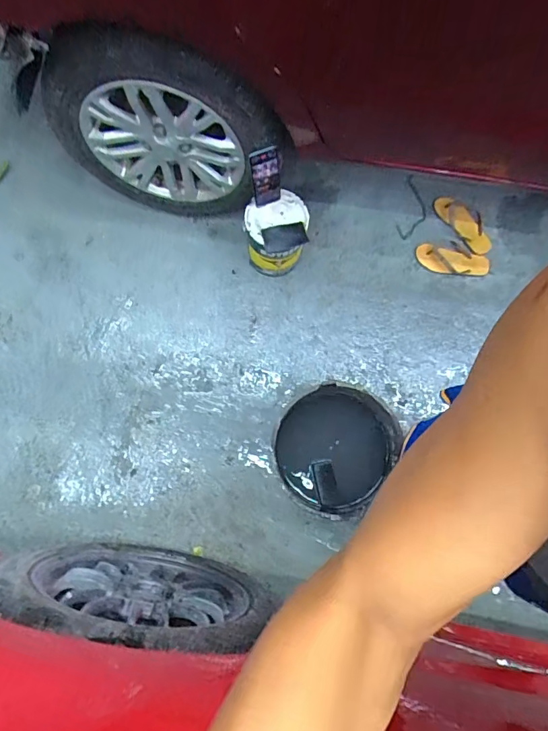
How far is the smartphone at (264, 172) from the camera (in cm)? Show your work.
Edges: (263, 147), (270, 203)
Physical size across the view ≈ 14.2 cm
Size in pixels = √((270 − 263)² + (203 − 147)²) = 56 px
Focal length ≈ 440 px
Depth = focal length × physical size / size in pixels = 440 × 14.2 / 56 = 111.6 cm
